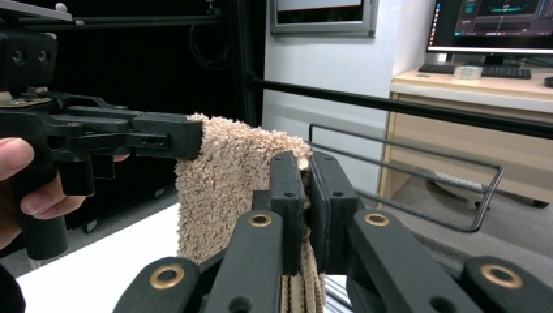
Q: Find the real distance, not the image one, between the point at (254, 119) and the point at (449, 22). Give it in metres. A rough figure will do. Return JSON.
A: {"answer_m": 1.1}
Q: Where along the depth axis is the point at (254, 119), counting from the camera, in metres? A rough figure will do. Return JSON.
A: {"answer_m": 1.6}
Q: Quick one: depth of the point at (215, 154), in metres? A rough figure will do. Return JSON.
A: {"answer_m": 0.2}
Q: distance from camera to the point at (64, 69), in metres? A rough figure will do. Return JSON.
A: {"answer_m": 1.1}
